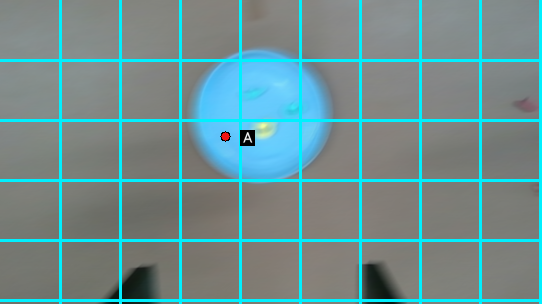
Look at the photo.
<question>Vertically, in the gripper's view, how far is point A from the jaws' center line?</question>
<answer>up 3.4 cm</answer>
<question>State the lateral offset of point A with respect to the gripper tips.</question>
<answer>left 7.8 cm</answer>
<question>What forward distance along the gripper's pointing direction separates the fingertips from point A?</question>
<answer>38.2 cm</answer>
